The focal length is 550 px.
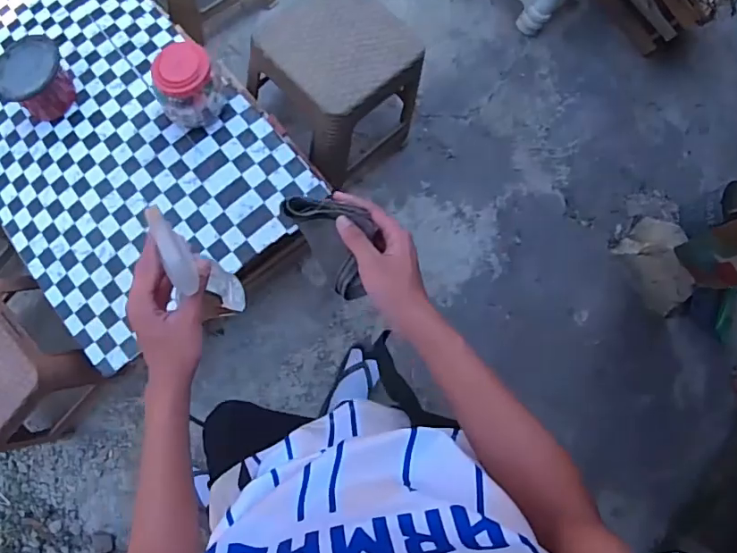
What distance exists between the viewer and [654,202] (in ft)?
5.761

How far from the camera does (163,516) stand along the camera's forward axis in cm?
43.7

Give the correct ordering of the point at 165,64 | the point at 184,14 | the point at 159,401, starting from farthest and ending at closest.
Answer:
the point at 184,14 → the point at 165,64 → the point at 159,401

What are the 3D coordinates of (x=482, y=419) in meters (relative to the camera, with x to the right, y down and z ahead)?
(0.108, 0.133, 0.493)

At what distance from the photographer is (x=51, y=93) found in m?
1.043

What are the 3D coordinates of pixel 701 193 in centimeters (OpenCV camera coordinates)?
(128.5, -30.3, 180.7)

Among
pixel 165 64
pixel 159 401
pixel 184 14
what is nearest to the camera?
pixel 159 401

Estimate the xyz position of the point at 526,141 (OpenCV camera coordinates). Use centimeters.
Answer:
(50.7, -42.4, 166.3)

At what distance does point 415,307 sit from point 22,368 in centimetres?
81.7

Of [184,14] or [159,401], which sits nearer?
[159,401]

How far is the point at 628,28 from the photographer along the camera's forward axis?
173.7 cm

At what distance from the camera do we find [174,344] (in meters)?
0.502

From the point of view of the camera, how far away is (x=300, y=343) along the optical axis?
1.507 metres

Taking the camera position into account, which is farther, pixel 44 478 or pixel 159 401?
pixel 44 478

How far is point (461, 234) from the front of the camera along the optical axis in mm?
1587

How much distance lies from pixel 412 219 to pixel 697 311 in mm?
1054

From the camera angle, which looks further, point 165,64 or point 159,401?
point 165,64

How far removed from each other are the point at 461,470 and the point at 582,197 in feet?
4.734

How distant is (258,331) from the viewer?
1501mm

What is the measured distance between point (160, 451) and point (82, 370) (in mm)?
712

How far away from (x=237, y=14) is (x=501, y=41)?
865 millimetres

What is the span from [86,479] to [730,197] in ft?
7.021

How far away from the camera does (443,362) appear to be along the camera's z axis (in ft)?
1.741
